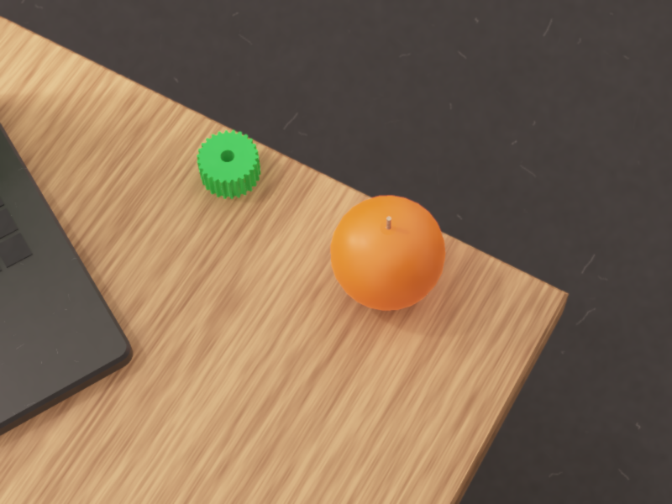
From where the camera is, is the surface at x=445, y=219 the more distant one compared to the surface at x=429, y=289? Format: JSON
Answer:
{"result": true}
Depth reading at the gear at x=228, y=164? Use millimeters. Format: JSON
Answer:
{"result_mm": 720}
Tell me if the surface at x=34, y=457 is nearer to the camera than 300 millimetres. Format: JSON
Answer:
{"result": false}
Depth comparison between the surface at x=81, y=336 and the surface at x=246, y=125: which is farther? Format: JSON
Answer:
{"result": "surface at x=246, y=125"}
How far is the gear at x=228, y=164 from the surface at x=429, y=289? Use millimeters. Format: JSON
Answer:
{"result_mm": 142}
